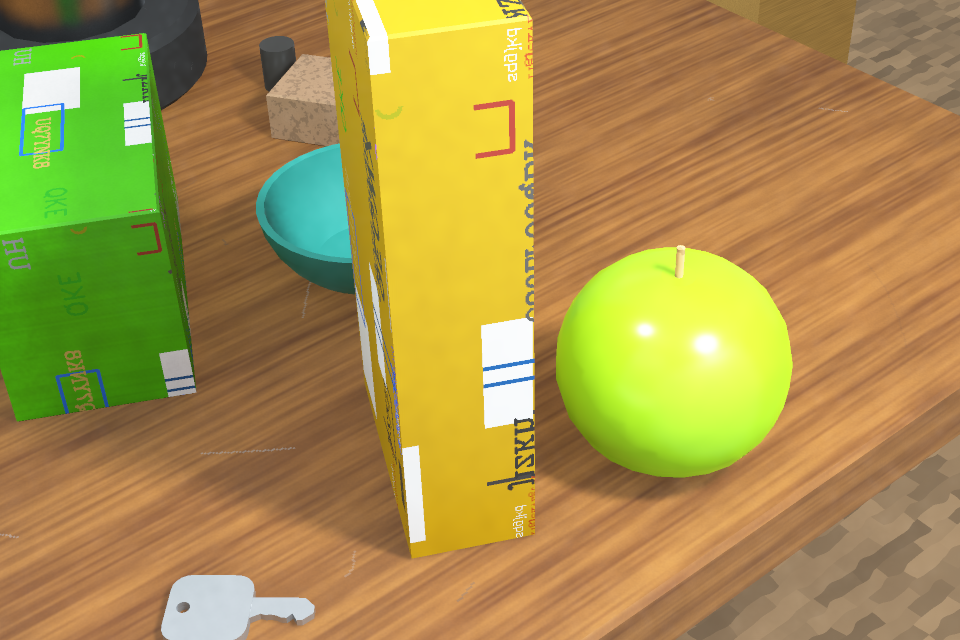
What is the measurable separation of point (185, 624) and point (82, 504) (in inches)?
2.60

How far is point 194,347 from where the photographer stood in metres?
0.503

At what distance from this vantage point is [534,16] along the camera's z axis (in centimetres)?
69.9

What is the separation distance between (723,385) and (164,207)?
0.193 metres

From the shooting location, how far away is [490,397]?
15.32 inches

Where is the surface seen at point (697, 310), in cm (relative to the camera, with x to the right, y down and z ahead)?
(6.3, -0.3, 40.8)

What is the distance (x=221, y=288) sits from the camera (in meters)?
0.530

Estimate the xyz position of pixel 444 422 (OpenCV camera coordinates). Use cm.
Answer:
(-1.0, 2.8, 39.1)

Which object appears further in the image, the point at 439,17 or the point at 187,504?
the point at 187,504

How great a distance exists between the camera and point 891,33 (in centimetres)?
217.0

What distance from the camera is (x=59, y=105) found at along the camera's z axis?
48.9 cm

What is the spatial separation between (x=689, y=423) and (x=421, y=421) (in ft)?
0.257

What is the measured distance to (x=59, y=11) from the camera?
1.991ft

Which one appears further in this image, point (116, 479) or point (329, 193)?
point (329, 193)

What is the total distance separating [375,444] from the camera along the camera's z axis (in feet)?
1.514

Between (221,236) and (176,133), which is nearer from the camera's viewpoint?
(221,236)

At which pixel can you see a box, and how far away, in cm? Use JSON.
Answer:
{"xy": [88, 232], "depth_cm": 43.6}

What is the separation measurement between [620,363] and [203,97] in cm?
31.1
